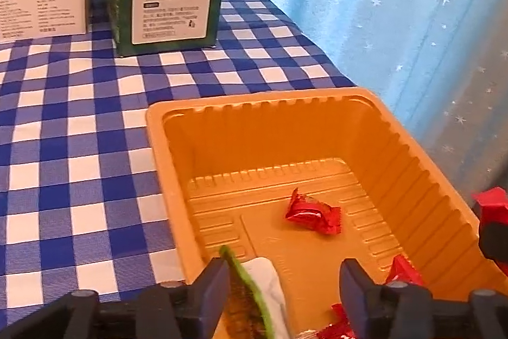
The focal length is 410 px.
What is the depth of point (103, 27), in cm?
49.8
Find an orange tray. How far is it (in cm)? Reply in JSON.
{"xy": [232, 159], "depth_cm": 35.2}
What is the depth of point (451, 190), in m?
0.307
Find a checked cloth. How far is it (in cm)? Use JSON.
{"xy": [24, 146], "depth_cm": 32.2}
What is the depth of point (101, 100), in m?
0.389
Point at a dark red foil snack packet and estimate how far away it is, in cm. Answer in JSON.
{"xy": [310, 213], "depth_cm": 32.6}
